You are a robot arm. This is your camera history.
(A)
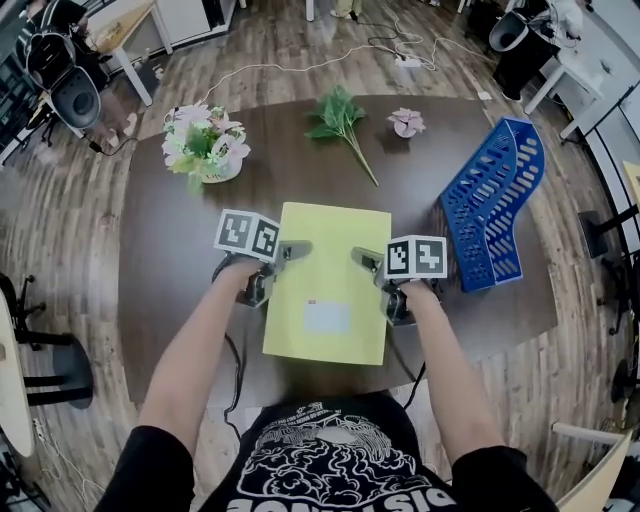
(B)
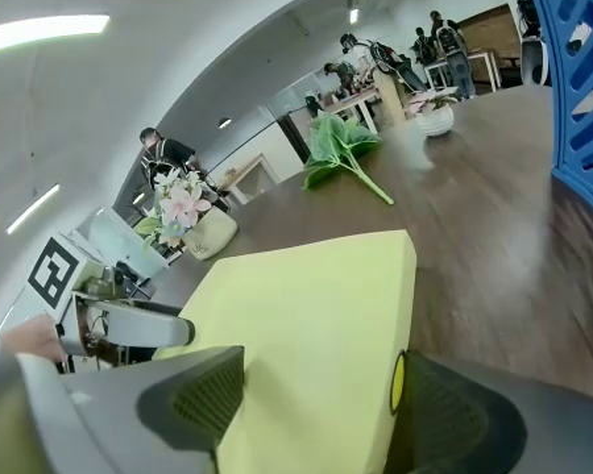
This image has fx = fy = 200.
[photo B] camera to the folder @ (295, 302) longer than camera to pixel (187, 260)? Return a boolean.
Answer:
false
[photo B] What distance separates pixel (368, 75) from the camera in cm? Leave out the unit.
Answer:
193.6
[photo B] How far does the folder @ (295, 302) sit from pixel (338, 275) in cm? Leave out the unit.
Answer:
2.7
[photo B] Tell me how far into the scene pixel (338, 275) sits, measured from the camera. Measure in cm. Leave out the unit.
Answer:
10.0
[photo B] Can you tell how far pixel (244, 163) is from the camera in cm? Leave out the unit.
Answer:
261.1
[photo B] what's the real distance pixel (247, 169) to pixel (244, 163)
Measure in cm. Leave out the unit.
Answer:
36.1
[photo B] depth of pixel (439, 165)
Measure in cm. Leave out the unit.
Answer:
19.9
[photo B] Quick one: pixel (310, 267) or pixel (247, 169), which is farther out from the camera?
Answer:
pixel (247, 169)
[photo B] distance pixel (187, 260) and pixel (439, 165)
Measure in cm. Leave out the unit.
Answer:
64.5
